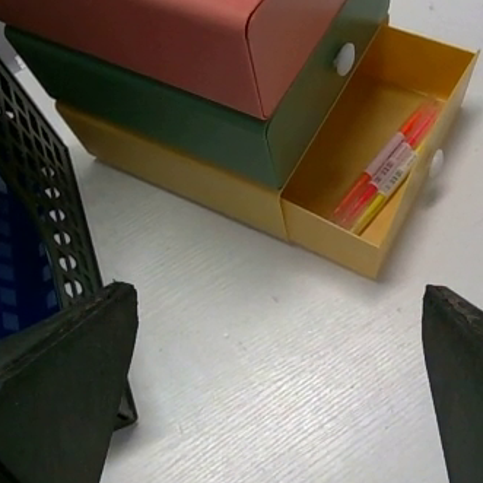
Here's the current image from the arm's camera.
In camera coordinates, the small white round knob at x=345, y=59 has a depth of 375 mm.
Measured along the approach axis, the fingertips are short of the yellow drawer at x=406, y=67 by 333 mm.
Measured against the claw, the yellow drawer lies right.
